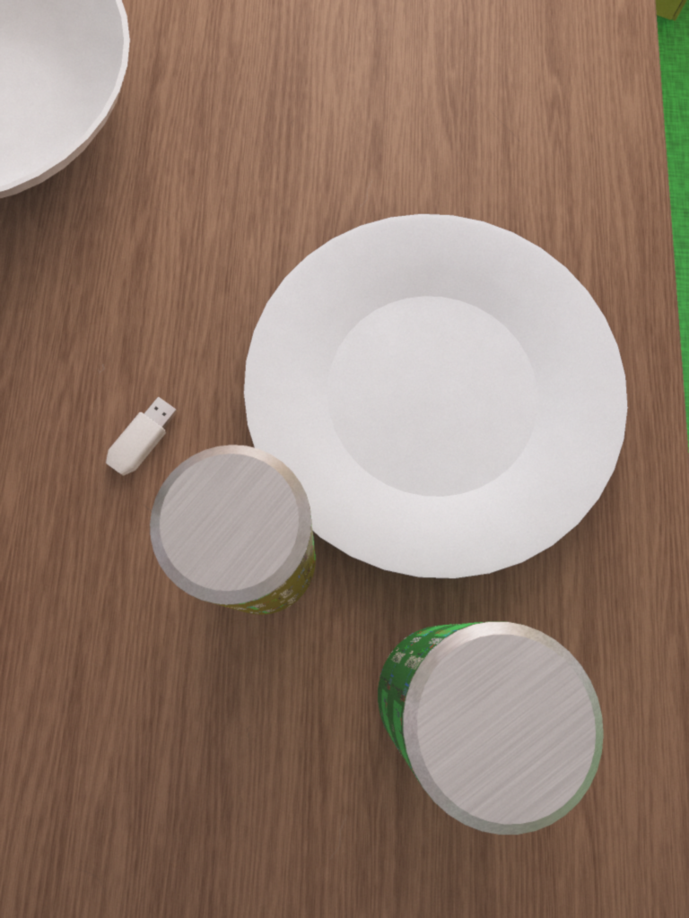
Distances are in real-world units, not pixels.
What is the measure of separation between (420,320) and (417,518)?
0.111 meters

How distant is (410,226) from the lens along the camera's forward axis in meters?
0.391

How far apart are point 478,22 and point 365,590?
35.7 centimetres

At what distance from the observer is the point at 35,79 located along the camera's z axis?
16.55 inches

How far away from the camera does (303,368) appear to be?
37.6 cm

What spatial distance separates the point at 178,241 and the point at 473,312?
0.170 m

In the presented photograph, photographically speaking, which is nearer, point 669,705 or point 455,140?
point 669,705

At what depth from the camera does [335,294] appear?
1.264 feet

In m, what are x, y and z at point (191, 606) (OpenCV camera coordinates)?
(-0.076, 0.074, 0.354)

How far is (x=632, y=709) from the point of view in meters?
0.349

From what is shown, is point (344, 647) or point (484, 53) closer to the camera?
point (344, 647)

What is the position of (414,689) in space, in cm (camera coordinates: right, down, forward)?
(2.3, 7.6, 23.4)

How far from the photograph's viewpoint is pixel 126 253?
0.400 m

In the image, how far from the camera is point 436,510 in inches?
14.26

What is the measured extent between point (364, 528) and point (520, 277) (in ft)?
0.536

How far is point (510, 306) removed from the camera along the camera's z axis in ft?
1.280
